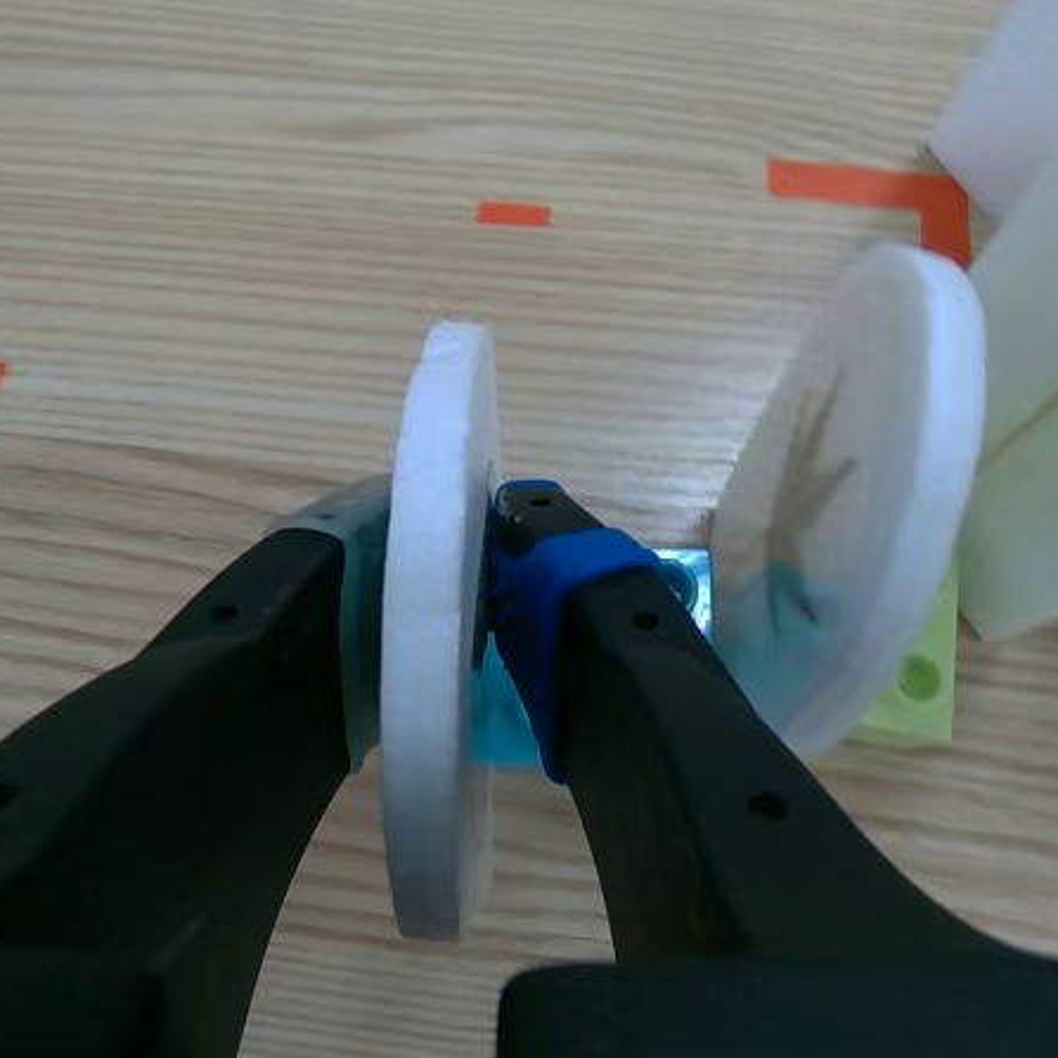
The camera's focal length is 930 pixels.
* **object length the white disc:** 61 millimeters
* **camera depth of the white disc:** 89 millimeters
